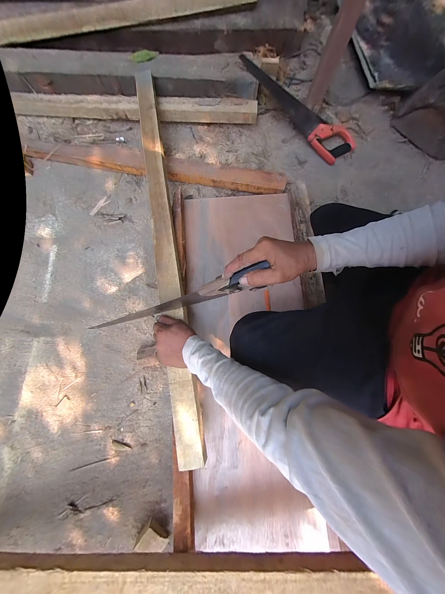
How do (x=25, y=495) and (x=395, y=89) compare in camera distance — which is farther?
(x=395, y=89)

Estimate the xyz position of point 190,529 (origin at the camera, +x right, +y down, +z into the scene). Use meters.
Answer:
(-0.069, 0.497, 0.433)

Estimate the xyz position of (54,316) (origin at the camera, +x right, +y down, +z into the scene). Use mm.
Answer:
(-523, 60, 629)

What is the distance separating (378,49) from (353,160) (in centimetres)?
46.8

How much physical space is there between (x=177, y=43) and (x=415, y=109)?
89.2 cm

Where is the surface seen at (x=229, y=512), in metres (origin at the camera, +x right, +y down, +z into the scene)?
(0.017, 0.513, 0.481)

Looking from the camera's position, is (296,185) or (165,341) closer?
(165,341)

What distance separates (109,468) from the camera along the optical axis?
21.61 inches

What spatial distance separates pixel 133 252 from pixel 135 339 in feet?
0.933

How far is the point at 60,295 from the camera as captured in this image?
2.106 ft

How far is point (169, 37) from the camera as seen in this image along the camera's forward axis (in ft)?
2.505

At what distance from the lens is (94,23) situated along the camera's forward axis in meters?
0.711

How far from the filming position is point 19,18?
718 mm

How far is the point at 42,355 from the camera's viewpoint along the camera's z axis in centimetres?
60.6

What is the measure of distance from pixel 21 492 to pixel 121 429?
0.281 metres

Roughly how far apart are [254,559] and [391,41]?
169.8 cm

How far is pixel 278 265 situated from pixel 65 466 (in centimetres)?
75.1

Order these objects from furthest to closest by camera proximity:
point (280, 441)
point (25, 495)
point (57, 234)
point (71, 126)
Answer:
1. point (71, 126)
2. point (57, 234)
3. point (25, 495)
4. point (280, 441)

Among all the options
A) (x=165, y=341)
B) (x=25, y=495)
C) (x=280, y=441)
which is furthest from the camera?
(x=25, y=495)

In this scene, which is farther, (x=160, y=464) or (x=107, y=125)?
(x=107, y=125)

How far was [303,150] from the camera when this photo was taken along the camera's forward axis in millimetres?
748

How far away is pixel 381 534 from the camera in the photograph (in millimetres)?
128

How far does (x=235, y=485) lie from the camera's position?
1.622 feet
